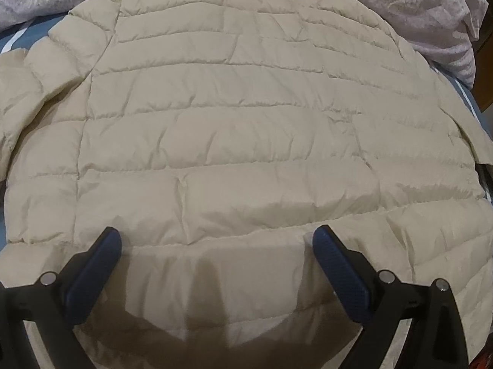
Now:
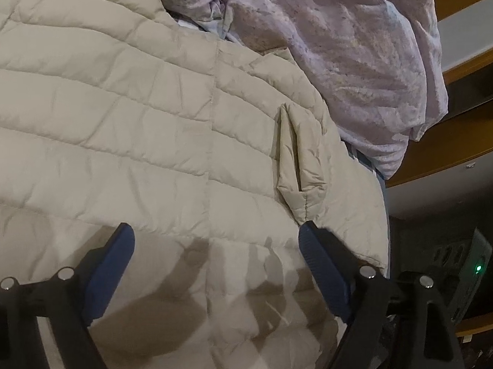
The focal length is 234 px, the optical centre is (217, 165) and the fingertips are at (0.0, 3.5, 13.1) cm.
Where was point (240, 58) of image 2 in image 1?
[307, 1]
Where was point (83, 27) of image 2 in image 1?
[188, 3]
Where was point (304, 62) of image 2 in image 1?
out of view
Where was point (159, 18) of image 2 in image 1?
out of view
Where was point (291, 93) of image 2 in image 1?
[356, 17]
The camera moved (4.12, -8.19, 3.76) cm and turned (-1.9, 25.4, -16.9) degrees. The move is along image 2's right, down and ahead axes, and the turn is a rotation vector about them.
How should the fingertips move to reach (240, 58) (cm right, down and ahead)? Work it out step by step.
Same point in image 1: (307, 1)
Lens distortion: too large to triangulate
Depth by eye: about 23.7 cm
Right of the camera: about 2.5 cm
Down from the camera: about -11.8 cm
Offset = (right, down, depth) - fingertips = (2.5, -11.8, 23.7) - (0.0, 3.5, 13.1) = (2.5, -15.3, 10.6) cm
Is that point where the fingertips would close? no
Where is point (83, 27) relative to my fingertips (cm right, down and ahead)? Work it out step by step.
Same point in image 1: (188, 3)
Lens distortion: too large to triangulate
Depth by eye: about 13.4 cm
Right of the camera: about -10.4 cm
Down from the camera: about -10.6 cm
Offset = (right, down, depth) - fingertips = (-10.4, -10.6, 13.4) - (0.0, 3.5, 13.1) = (-10.4, -14.1, 0.3) cm
Is that point where the fingertips would close? no
